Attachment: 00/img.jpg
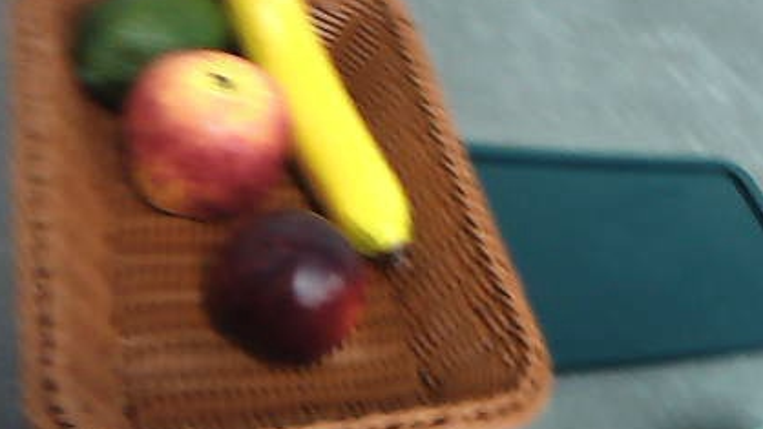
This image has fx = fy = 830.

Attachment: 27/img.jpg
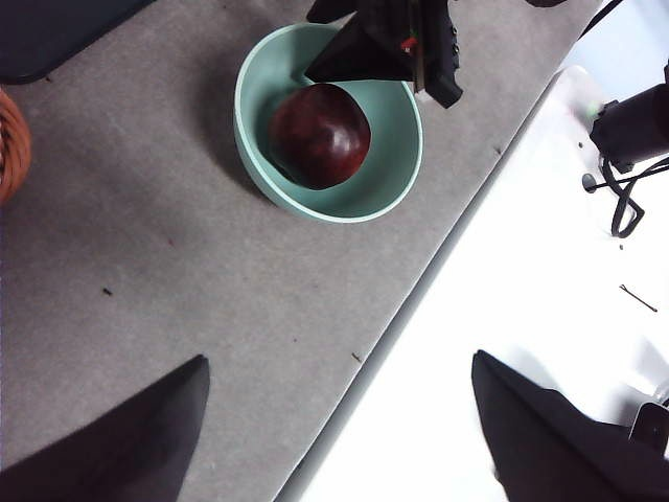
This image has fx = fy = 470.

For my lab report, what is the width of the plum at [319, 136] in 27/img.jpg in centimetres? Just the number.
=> 6.0
